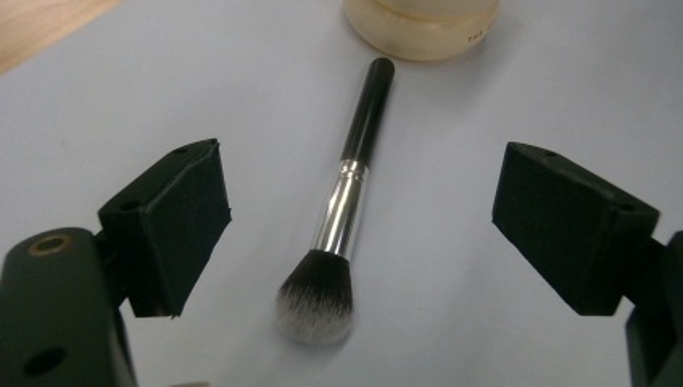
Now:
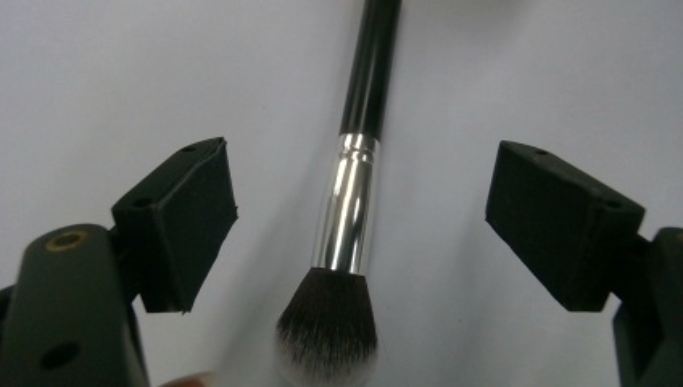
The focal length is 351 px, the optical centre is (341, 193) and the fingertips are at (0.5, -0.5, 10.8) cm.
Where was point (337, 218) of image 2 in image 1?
[333, 216]
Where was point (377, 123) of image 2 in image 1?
[369, 154]
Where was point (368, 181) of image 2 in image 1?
[358, 194]
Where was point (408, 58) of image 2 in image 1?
[396, 113]
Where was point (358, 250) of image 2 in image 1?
[345, 242]
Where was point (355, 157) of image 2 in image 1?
[350, 176]
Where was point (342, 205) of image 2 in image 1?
[337, 208]
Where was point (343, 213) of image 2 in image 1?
[338, 213]
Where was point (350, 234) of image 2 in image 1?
[341, 229]
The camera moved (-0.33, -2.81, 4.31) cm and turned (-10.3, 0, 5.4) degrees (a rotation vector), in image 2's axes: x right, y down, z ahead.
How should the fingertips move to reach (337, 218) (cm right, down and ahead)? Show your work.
Match in image 1: (333, 216)
Lens distortion: small
With the camera's turn undone = (333, 216) rotated by (10.3, 0, -5.4) degrees = (332, 153)
Parallax in y = 153 - 218 = -65 px
Pixels from centre = 153 - 193 = -40 px
Depth = (focal length * move down - pixels from centre * move ahead) / parallax = (351 * (-2.81) - (-40) * 4.31) / (-65) = (-986.31 - (-172.4)) / (-65) = -813.91 / (-65) = 12.5 cm
Right of the camera = (x - centre x) * depth / focal length = (337 - 341) * 12.5 / 351 = -0.1 cm
Down from the camera = (y - centre y) * depth / focal length = (218 - 193) * 12.5 / 351 = 0.9 cm
From the fingertips = (right, down, depth) - fingertips = (-0.1, 0.9, 12.5) - (0.5, -0.5, 10.8) = (-0.6, 1.4, 1.7) cm
Is that point where the fingertips would close? no
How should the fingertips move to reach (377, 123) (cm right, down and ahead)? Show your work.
Match in image 1: (369, 154)
Lens distortion: small
With the camera's turn undone = (369, 154) rotated by (10.3, 0, -5.4) degrees = (363, 86)
Parallax in y = 86 - 123 = -37 px
Pixels from centre = 86 - 193 = -107 px
Depth = (focal length * move down - pixels from centre * move ahead) / parallax = (351 * (-2.81) - (-107) * 4.31) / (-37) = (-986.31 - (-461.17)) / (-37) = -525.14 / (-37) = 14.2 cm
Right of the camera = (x - centre x) * depth / focal length = (377 - 341) * 14.2 / 351 = 1.5 cm
Down from the camera = (y - centre y) * depth / focal length = (123 - 193) * 14.2 / 351 = -2.8 cm
From the fingertips = (right, down, depth) - fingertips = (1.5, -2.8, 14.2) - (0.5, -0.5, 10.8) = (1.0, -2.3, 3.4) cm
Is that point where the fingertips would close? no
